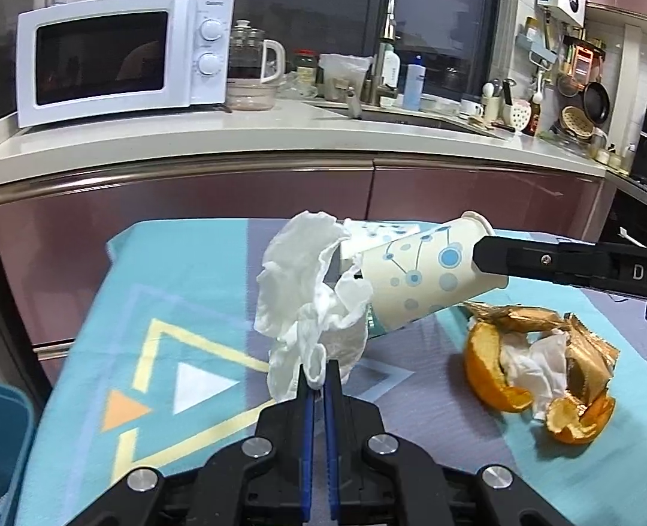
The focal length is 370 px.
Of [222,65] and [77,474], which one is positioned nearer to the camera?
[77,474]

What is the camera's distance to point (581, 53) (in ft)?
5.14

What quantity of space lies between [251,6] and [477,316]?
1212mm

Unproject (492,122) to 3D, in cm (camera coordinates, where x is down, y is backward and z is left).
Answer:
(-69.8, -160.2, -82.9)

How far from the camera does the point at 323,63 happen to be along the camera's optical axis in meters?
1.08

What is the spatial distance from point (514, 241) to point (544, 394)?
143mm

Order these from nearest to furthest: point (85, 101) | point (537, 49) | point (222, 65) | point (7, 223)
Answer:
point (7, 223)
point (85, 101)
point (222, 65)
point (537, 49)

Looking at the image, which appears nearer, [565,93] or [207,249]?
[207,249]

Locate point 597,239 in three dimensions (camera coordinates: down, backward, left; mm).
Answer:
(-132, -1479, -1366)

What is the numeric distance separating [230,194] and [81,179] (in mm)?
250

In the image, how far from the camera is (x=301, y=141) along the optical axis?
0.62 meters

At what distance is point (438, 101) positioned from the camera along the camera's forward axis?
1369mm

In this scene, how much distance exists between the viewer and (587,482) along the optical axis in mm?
173

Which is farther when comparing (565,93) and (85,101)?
(565,93)

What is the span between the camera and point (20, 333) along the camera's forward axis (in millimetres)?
526

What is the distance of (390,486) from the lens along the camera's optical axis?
0.07 meters

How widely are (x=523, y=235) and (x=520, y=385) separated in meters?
0.36

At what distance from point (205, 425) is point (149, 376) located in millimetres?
56

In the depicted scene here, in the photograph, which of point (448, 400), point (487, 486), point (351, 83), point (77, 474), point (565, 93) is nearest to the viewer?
point (487, 486)

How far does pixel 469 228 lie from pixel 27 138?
71.4 centimetres

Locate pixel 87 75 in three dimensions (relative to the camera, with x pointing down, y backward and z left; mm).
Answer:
(-368, -543, 451)

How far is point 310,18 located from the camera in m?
1.13

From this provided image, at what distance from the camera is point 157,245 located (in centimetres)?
36.7
